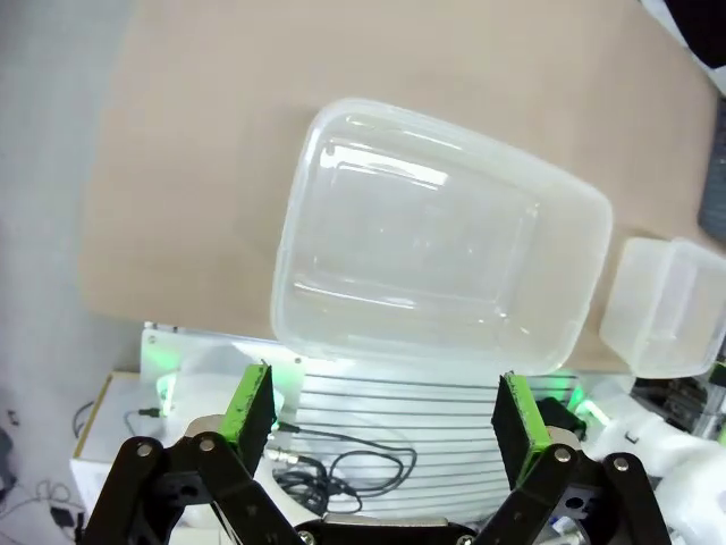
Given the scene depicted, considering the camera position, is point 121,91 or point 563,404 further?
point 563,404

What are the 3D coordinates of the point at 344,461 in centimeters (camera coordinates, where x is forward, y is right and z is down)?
(66.2, -3.2, 31.5)

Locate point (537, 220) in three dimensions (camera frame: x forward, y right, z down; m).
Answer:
(0.476, 0.216, -0.071)

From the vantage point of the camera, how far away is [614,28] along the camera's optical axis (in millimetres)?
434

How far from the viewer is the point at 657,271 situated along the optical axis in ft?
1.483

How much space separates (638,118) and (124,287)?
0.709 m

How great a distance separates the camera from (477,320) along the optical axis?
1.614ft

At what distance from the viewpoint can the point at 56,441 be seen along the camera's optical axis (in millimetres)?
1137

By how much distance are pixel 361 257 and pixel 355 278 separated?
0.078ft

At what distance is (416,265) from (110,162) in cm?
33.6

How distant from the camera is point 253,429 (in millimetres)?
116

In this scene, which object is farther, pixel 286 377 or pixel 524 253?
pixel 286 377

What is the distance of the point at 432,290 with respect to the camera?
1.516 feet

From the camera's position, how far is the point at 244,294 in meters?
0.405

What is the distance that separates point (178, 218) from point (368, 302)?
0.216m

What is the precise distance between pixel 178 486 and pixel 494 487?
902mm

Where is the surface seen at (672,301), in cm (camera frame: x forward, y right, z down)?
(61.9, 58.2, 4.3)

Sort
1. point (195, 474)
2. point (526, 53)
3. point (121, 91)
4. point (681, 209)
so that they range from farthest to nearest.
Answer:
point (681, 209), point (526, 53), point (121, 91), point (195, 474)

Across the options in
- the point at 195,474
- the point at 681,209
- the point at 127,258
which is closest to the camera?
the point at 195,474

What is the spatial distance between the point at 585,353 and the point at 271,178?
52.4 centimetres

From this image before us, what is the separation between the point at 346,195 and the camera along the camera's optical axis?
40.5cm

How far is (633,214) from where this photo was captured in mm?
527

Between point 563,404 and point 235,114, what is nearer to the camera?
point 235,114
